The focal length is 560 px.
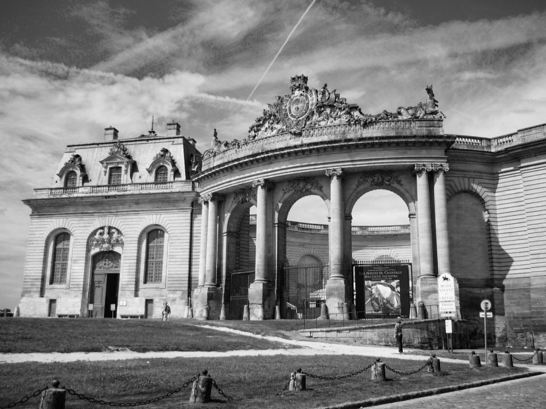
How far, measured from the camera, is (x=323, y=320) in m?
34.4

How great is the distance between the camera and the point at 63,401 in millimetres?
10422

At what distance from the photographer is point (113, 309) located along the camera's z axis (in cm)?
4797

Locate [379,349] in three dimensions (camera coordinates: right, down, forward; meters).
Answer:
(5.21, 7.11, 27.28)

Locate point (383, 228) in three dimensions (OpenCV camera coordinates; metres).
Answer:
(12.62, 2.72, 63.38)

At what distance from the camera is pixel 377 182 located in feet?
128

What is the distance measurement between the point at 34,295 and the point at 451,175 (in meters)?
37.6

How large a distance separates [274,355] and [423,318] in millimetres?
14100

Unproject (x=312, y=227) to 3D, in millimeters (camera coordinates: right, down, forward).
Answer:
(4486, 2640, 62688)

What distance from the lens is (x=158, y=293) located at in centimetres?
4825

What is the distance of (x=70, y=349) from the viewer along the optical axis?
67.0 feet

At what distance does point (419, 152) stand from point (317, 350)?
57.7 feet

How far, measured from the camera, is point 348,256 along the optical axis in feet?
126

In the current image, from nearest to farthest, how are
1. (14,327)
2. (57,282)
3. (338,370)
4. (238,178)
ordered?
(338,370) < (14,327) < (238,178) < (57,282)

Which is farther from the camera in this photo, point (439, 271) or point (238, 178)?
point (238, 178)

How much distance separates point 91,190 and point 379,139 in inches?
1120

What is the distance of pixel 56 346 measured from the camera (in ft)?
67.4

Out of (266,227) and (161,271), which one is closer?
(266,227)

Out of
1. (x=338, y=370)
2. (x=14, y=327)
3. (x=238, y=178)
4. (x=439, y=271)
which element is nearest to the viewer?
(x=338, y=370)

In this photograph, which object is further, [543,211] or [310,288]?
[310,288]

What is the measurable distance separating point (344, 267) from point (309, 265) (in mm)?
4765

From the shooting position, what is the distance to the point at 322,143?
38469mm

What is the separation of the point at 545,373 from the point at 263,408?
14744 millimetres
